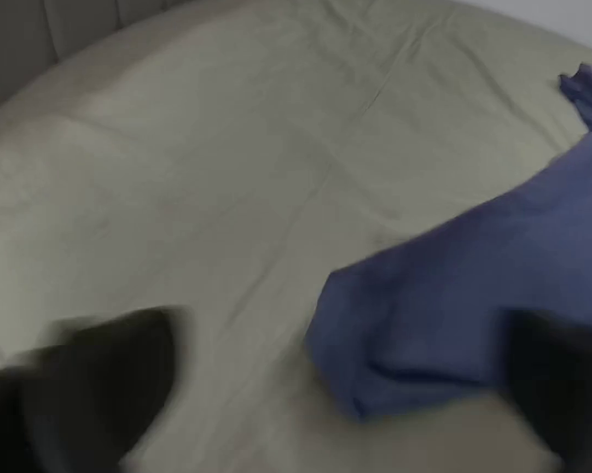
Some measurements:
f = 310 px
Which is closest to the camera between the surface at 421,240 and the surface at 452,120? -> Between the surface at 421,240 and the surface at 452,120, the lens is nearest to the surface at 421,240.
Along the viewing direction, how far away is the surface at 199,430, in centimetres? No need to be exact. -> Along the camera's viewing axis, the surface at 199,430 is 12 centimetres out.
At what distance from the camera does the surface at 147,215 appear, in centimetres? No need to be exact. -> Along the camera's viewing axis, the surface at 147,215 is 20 centimetres out.
Guess how far the surface at 312,291 is from the lens. Measure in centimetres. No need to be exact. -> The estimated depth of the surface at 312,291 from the camera is 16 centimetres.
Looking at this photo, what's the depth of the surface at 78,101, in centimetres? No need to be exact. -> The scene depth at the surface at 78,101 is 29 centimetres.
The surface at 398,118 — depth, in centimetres? No need to be exact. -> From the viewpoint of this photo, the surface at 398,118 is 26 centimetres away.
